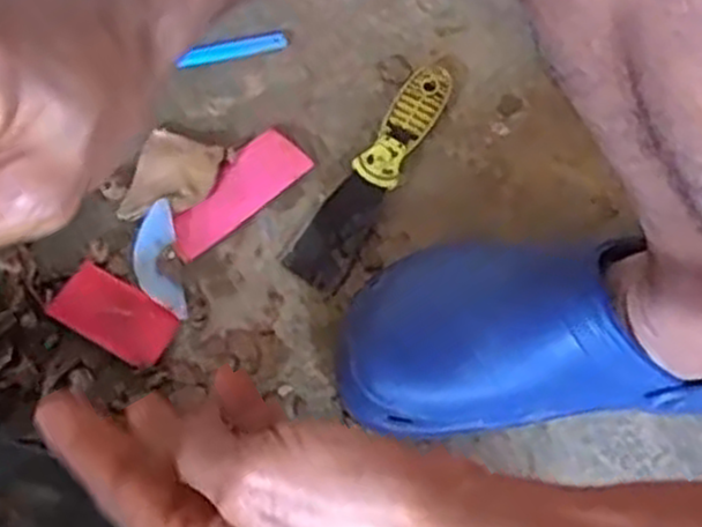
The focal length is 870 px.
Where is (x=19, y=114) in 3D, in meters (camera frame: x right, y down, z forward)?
(-0.087, -0.039, 0.216)

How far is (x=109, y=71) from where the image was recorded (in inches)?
9.52

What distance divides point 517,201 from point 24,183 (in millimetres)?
415

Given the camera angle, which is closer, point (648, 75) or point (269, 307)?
point (648, 75)

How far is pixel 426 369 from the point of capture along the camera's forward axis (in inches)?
19.05

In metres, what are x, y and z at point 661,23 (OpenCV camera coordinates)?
(0.075, -0.059, 0.221)

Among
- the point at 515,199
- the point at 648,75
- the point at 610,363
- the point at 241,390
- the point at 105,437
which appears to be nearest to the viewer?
the point at 648,75

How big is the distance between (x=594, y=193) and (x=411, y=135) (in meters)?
0.128

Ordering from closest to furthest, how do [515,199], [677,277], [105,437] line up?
[105,437] < [677,277] < [515,199]

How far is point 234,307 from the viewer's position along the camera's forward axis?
0.525 metres

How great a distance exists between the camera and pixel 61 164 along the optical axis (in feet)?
0.767

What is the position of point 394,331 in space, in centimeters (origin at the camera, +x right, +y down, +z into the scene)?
(2.3, 3.7, 50.1)

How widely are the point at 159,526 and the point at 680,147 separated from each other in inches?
7.86

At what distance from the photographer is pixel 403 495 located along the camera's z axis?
269mm

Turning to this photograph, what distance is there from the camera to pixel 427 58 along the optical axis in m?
0.648

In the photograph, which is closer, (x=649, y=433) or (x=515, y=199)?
(x=649, y=433)

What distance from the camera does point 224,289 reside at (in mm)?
530

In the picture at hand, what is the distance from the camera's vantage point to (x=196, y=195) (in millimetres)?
547

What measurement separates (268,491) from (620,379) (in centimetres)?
27.2

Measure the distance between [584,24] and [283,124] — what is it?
0.373 meters

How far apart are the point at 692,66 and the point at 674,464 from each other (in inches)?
14.21

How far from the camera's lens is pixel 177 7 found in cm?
27.2

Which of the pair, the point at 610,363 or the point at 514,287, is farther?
the point at 514,287
